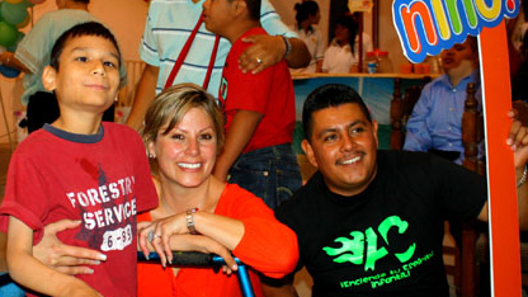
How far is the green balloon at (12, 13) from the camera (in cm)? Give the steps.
Endpoints: (0, 12), (28, 12)
Physical size ≈ 23.6 cm
Apparent size = 28 − 0 = 28 px
Focal length ≈ 710 px
Distance = focal length × physical size ÷ apparent size = 710 × 23.6 ÷ 28 = 598.4 cm
